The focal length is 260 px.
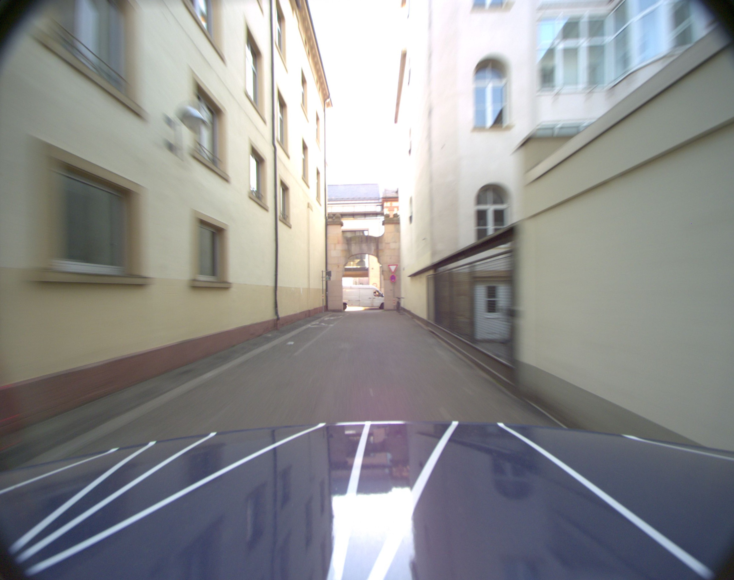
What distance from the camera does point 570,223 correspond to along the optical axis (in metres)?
2.60

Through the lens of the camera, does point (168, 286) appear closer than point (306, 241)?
Yes

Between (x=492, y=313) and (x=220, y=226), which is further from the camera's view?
(x=492, y=313)

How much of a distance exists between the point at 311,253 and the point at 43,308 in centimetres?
1279

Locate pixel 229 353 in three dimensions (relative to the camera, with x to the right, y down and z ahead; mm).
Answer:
(-3818, 1676, 7102)

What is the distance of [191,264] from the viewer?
5.78m

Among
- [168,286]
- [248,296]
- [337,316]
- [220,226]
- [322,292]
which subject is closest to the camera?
[168,286]

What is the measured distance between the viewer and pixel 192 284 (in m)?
5.80

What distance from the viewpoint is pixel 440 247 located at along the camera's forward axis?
8.98 metres

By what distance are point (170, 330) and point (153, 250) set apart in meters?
1.58

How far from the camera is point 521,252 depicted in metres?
3.45

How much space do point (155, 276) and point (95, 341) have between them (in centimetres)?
148

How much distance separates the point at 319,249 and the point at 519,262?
16.0 m

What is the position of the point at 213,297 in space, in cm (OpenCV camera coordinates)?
(-401, 12, 670)

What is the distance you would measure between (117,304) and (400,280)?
17.6 meters

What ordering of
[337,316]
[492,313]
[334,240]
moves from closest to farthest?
[492,313]
[337,316]
[334,240]

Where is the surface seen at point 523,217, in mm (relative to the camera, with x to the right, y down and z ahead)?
(2014, -985, 3348)

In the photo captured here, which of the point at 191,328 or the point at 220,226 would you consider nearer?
the point at 191,328

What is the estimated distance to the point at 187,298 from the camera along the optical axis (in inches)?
224

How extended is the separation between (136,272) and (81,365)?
162 cm

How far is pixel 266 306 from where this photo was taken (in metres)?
9.60

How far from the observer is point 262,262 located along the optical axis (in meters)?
9.36

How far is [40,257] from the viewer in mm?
3182
